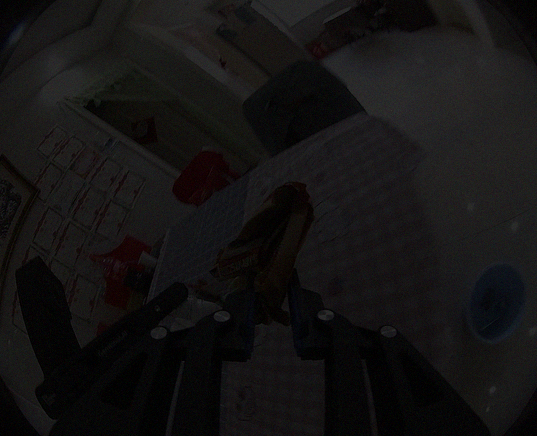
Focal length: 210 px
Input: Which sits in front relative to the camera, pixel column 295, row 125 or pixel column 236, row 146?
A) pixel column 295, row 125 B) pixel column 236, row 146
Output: A) pixel column 295, row 125
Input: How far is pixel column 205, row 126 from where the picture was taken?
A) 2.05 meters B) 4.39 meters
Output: A) 2.05 meters
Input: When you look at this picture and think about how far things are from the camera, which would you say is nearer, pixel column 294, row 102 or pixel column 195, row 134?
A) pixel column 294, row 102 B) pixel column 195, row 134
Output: A) pixel column 294, row 102
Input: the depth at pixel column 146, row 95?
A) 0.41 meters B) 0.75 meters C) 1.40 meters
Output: C) 1.40 meters
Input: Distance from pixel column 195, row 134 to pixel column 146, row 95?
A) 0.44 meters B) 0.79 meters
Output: B) 0.79 meters
